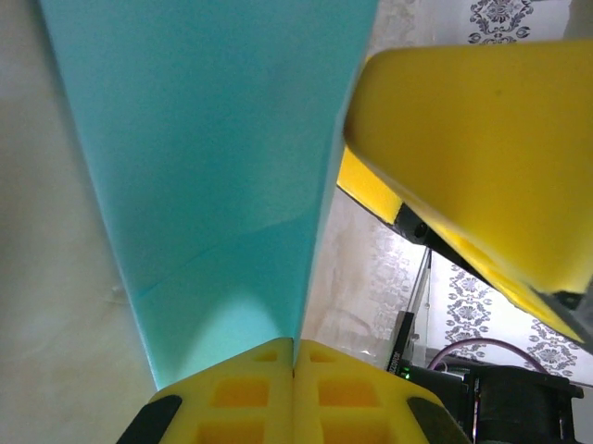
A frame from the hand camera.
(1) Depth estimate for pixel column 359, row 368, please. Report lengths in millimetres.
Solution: 74 mm, roughly.
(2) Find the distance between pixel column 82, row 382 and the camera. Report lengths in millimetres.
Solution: 67 mm or so.
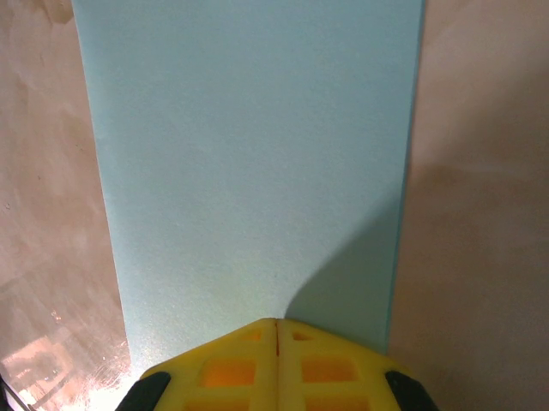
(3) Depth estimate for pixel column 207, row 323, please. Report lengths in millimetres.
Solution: 110 mm, roughly.
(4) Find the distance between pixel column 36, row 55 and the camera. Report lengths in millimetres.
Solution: 123 mm or so.
